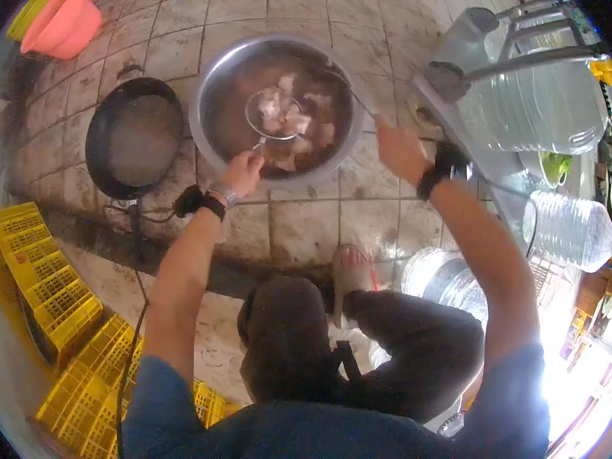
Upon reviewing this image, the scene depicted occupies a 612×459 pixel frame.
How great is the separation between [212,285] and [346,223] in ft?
1.460

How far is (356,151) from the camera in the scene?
661 millimetres

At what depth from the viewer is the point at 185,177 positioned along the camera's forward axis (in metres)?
0.575

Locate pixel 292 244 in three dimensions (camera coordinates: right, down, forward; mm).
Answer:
(-40, 43, 687)

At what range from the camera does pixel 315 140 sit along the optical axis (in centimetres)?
57.6

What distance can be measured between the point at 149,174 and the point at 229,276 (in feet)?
1.258

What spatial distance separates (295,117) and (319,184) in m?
0.209

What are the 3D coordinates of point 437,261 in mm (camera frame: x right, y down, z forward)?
(478, 117, 753)

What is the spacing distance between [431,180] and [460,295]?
38.8cm

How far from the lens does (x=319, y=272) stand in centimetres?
71.8

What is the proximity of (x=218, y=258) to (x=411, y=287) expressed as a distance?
24.71 inches

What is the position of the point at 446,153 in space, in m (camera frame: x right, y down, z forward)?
(0.223, -0.119, 0.310)

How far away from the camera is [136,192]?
1.804 feet

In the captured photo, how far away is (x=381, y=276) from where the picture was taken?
762 millimetres

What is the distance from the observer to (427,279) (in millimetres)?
725

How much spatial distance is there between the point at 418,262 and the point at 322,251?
355 mm

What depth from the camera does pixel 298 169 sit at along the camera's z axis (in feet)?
1.986

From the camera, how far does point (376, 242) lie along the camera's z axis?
72.2 cm
